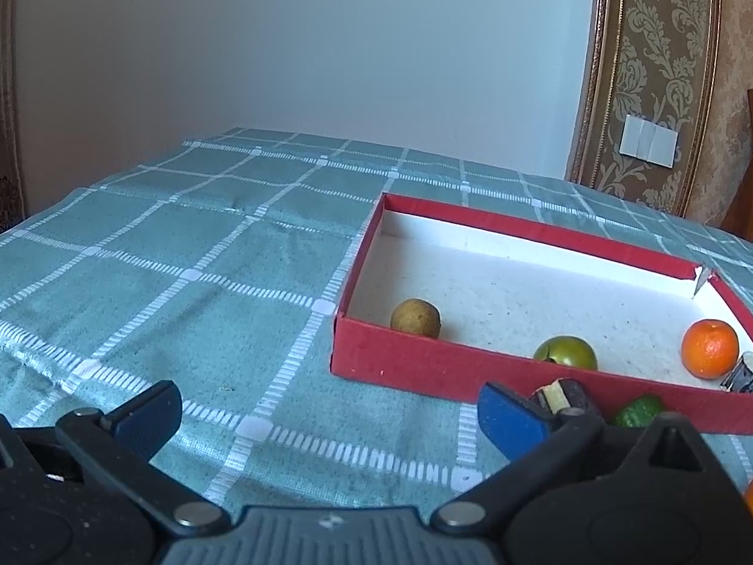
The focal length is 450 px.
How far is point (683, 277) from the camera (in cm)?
32.2
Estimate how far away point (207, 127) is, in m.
0.87
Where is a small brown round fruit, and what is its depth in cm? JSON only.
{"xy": [416, 316], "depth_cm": 22.4}
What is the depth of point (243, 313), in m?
0.26
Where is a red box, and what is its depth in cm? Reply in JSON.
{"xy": [480, 256], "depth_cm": 34.5}
